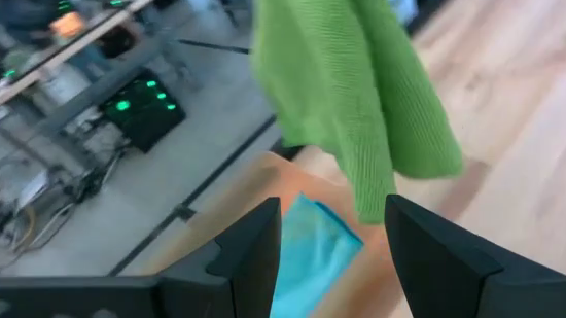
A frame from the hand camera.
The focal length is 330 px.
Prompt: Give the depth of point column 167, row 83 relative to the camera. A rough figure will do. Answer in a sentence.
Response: It's about 2.9 meters away.

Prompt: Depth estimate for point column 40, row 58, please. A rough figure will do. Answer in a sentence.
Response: I'd estimate 2.3 meters.

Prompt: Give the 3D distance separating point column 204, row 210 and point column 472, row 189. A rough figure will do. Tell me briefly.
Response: Around 0.3 meters, point to point.

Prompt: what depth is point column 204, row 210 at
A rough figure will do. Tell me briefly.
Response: About 0.4 meters from the camera.

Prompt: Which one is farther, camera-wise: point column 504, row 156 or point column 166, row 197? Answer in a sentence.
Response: I think point column 166, row 197.

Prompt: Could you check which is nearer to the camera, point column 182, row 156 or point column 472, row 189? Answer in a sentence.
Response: The nearer one is point column 472, row 189.

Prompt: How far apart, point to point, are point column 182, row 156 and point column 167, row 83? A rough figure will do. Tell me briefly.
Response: approx 0.9 meters

